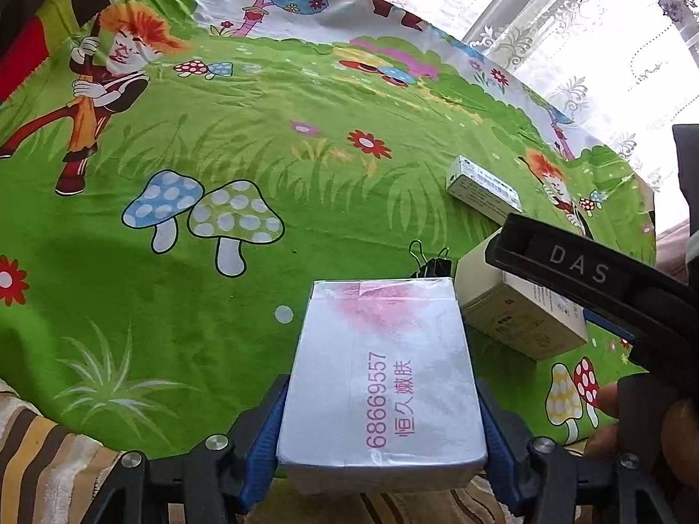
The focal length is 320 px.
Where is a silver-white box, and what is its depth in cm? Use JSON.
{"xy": [385, 368], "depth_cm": 10.5}
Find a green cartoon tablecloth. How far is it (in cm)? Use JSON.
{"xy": [179, 301], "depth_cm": 13.9}
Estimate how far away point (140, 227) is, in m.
0.140
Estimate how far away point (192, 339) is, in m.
0.136
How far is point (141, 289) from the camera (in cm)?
13.1
